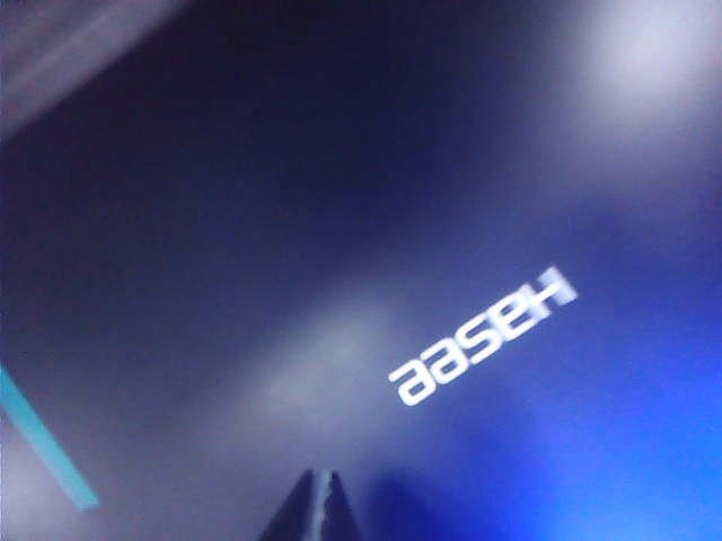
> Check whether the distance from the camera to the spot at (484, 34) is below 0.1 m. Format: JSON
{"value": false}
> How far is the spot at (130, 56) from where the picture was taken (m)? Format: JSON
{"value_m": 0.183}
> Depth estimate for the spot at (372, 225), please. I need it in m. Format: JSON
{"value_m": 0.171}
